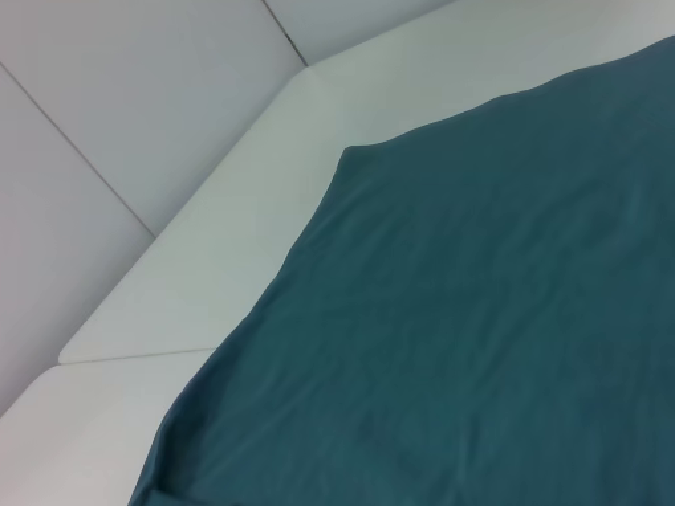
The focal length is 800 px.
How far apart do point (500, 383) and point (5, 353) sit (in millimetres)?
665

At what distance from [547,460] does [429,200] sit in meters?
0.31

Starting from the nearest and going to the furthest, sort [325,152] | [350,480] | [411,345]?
[350,480], [411,345], [325,152]

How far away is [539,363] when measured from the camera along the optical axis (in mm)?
433

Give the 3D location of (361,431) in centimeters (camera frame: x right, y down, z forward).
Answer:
(1.4, 10.5, 47.5)

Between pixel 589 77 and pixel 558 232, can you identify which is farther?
pixel 589 77

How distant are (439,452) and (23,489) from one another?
1.435 ft

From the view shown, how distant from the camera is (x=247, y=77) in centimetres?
118.7

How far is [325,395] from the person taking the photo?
525mm

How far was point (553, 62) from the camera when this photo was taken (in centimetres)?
72.6

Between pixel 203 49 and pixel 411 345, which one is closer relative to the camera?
pixel 411 345

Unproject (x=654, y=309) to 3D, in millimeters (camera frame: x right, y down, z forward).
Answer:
(163, 29, 415)

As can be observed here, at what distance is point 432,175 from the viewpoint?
684 millimetres

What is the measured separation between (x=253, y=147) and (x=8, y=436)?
0.47m

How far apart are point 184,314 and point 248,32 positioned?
0.56m

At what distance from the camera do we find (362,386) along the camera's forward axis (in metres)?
0.51

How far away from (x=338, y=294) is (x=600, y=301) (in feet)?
0.74

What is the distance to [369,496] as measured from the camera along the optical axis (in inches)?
16.92

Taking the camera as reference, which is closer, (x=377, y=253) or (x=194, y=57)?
(x=377, y=253)

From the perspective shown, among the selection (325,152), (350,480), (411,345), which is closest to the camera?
(350,480)

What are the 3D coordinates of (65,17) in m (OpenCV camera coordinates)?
(-0.335, -0.291, 0.997)

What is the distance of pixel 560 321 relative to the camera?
1.474 feet

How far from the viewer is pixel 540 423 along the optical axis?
1.308 feet
